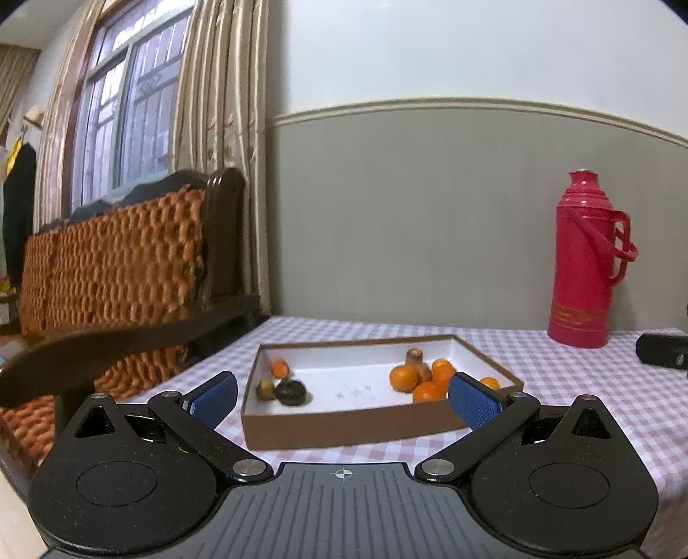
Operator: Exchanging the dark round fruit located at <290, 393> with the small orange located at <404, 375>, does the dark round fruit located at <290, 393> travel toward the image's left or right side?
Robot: right
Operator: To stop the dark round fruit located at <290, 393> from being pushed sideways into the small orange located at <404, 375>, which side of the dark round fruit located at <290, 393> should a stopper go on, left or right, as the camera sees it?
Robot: right
